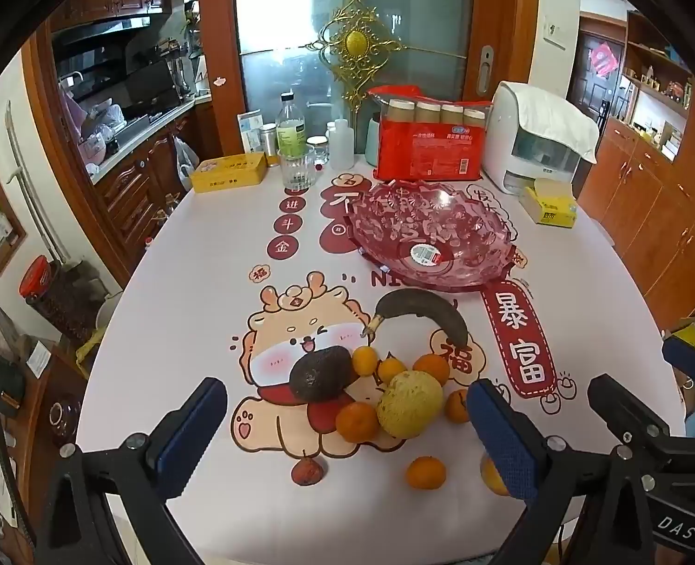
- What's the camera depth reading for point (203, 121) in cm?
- Roughly 173.1 cm.
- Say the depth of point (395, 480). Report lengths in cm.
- Depth: 24.9 cm.
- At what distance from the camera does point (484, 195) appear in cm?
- Estimated at 63.4 cm.
